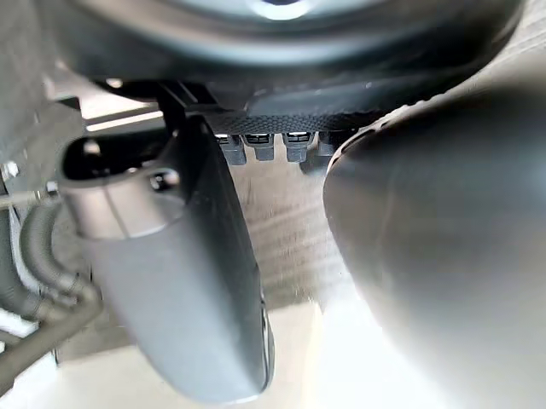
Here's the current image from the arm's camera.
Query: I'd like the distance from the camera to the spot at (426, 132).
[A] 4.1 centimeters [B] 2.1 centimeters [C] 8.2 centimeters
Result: C
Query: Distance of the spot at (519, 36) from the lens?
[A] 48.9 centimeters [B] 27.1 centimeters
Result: A
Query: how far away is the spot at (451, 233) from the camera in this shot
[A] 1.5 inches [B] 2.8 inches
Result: B
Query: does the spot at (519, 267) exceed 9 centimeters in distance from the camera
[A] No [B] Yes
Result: A
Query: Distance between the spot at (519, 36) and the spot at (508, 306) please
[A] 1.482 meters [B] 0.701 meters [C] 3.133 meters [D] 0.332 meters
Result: B
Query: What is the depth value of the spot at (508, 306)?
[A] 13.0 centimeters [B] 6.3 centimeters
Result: B
